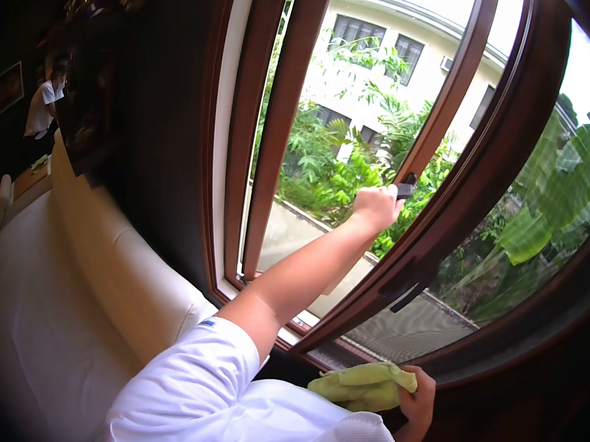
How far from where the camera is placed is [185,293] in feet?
1.485

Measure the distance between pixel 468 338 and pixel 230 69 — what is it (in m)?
0.779

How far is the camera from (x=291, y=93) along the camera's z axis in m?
0.350

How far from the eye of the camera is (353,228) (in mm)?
367

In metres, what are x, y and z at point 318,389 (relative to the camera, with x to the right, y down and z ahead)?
(0.062, 0.428, 0.454)

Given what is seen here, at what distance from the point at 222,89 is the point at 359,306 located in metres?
0.428

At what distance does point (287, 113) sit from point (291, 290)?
299mm

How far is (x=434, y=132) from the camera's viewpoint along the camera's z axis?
0.367 meters

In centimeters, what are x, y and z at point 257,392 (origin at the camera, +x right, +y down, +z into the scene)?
(-4.5, 21.0, 21.5)

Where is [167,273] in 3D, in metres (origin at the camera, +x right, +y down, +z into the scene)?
(-0.297, 0.127, 0.462)

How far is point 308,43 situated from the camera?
283mm

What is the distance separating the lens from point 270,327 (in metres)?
0.260

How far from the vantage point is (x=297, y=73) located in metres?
0.321

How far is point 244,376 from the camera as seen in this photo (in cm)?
19.8

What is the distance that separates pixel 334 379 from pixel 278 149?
54.3 cm

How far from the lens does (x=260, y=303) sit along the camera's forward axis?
0.876ft

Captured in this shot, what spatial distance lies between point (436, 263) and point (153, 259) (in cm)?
59.0
